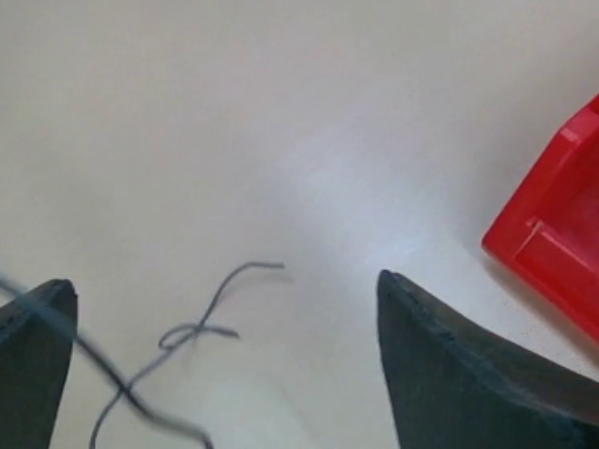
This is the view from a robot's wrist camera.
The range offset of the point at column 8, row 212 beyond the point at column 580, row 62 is 0.058 m.
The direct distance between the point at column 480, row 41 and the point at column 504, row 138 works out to 0.057 m.
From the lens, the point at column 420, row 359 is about 0.122 m away.
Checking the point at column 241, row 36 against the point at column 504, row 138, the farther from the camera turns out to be the point at column 241, row 36.
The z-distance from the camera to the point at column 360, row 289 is 0.316 m.
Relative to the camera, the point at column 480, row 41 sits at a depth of 0.339 m.
